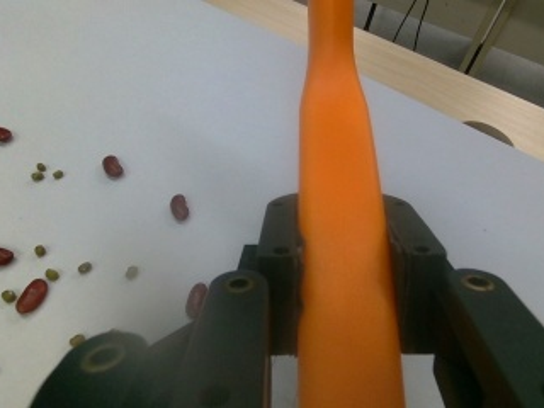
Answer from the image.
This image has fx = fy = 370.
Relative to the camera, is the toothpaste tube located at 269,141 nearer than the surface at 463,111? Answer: toothpaste tube not found
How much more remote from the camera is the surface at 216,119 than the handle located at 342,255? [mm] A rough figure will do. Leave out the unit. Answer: 161
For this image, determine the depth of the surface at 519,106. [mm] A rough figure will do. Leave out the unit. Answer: 303
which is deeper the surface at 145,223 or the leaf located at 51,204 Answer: leaf not visible
